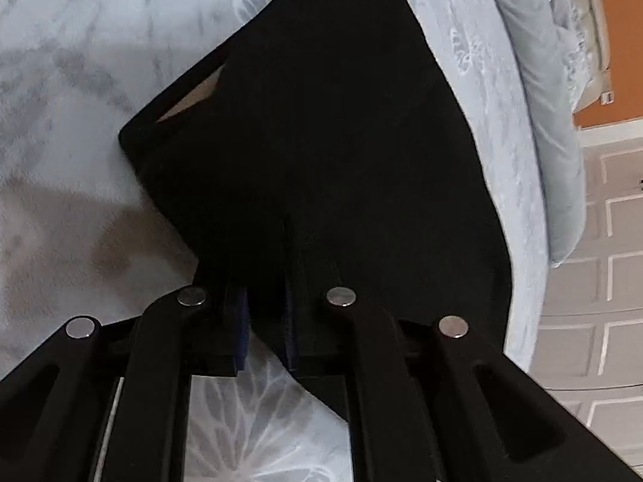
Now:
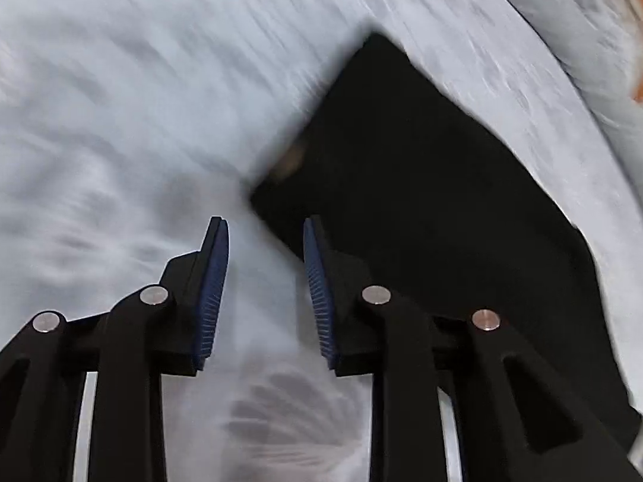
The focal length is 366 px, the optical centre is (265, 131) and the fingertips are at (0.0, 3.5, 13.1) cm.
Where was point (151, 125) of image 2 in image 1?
[17, 6]
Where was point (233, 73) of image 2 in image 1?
out of view
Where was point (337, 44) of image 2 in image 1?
out of view
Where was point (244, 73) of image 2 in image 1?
out of view
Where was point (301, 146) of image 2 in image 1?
[219, 66]
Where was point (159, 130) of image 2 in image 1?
[26, 14]
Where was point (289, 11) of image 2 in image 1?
out of view
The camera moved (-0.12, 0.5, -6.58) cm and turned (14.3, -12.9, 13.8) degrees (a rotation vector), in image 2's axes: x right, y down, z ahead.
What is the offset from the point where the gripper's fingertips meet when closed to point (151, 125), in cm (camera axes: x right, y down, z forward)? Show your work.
Same point in image 1: (17, 6)
Lens distortion: too large to triangulate
Depth ≈ 17.3 cm
Right of the camera ≈ -5.6 cm
Down from the camera ≈ -0.3 cm
Offset = (right, down, depth) − fingertips = (-5.6, -0.3, 17.3) − (0.0, 3.5, 13.1) = (-5.6, -3.8, 4.2) cm
Between the fingers? no
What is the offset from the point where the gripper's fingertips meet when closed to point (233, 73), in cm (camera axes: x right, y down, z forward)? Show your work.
Same point in image 1: out of view, so can't triangulate
Depth ≈ 21.1 cm
Right of the camera = (x − centre x) × depth ÷ focal length = (233 − 265) × 21.1 ÷ 366 = -1.8 cm
Down from the camera = (y − centre y) × depth ÷ focal length = (73 − 131) × 21.1 ÷ 366 = -3.3 cm
Offset = (right, down, depth) − fingertips = (-1.8, -3.3, 21.1) − (0.0, 3.5, 13.1) = (-1.8, -6.8, 8.0) cm
Between the fingers? no
